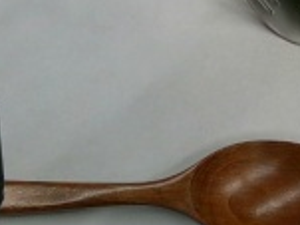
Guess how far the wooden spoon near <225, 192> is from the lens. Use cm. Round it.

17

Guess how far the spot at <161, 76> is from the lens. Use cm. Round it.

20

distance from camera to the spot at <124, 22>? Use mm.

207

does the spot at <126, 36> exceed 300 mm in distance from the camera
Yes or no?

No.

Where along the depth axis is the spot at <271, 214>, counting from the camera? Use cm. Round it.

17

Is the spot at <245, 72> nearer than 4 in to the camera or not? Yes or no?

No.

